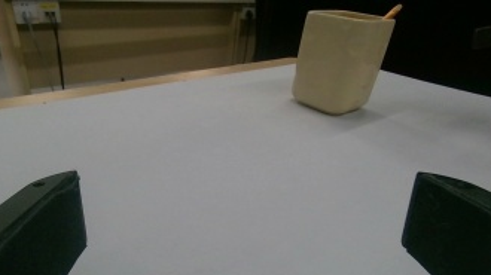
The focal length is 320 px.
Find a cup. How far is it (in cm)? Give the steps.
Pixel: (347, 36)
Opposite edges: (299, 51), (377, 71)
Span in the image = √((377 − 299)² + (71 − 51)²) = 81 px
True span ≈ 9.7 cm
Depth = focal length × true span / span in the image = 320 × 9.7 / 81 = 38.3 cm
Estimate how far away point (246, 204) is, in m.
0.244
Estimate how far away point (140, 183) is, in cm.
25.6
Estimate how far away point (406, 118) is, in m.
0.421
